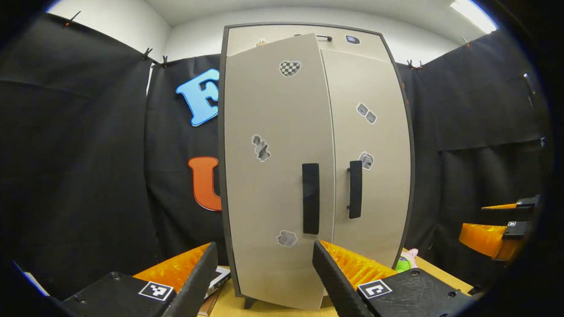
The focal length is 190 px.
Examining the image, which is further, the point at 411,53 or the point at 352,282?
the point at 411,53

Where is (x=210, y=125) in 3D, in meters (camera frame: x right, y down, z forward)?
(-0.388, -0.204, 0.970)

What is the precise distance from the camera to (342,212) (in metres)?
0.40

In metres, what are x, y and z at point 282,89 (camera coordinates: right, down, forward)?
(0.002, -0.163, 0.376)

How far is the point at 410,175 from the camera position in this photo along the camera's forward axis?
0.43 meters

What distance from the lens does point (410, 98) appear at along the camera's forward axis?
3.136ft

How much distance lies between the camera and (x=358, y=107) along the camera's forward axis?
0.40 m

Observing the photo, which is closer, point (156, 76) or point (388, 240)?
point (388, 240)

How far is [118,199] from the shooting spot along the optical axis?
0.63 meters

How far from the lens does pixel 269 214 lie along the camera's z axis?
39.3cm

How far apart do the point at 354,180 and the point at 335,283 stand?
310mm

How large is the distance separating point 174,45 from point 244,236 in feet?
6.19

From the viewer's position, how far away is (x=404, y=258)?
54.0 cm

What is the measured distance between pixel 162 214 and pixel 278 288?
85.0 centimetres

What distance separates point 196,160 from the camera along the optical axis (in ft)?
3.11

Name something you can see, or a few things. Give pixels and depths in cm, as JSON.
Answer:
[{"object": "shoe cabinet", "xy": [315, 165], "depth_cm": 35.3}]

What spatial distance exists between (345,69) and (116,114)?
3.166ft

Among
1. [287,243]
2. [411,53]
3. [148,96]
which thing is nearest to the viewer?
[287,243]
